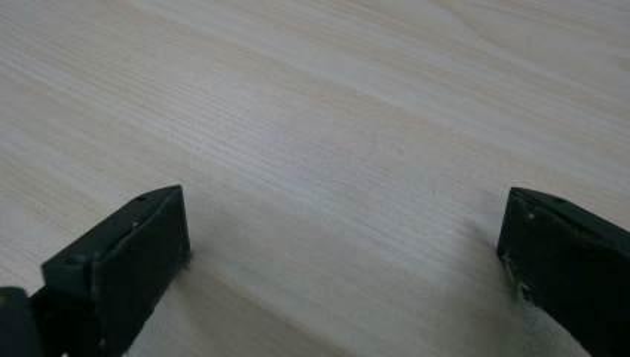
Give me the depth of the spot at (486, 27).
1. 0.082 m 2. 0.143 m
2. 0.143 m
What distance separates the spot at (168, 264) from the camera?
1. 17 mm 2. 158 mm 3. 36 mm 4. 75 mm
4. 75 mm
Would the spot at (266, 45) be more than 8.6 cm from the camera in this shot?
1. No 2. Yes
2. Yes
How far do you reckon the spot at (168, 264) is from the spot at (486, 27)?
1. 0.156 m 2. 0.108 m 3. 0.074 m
1. 0.156 m
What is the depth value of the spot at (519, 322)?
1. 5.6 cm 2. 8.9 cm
2. 8.9 cm
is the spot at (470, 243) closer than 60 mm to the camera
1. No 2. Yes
1. No
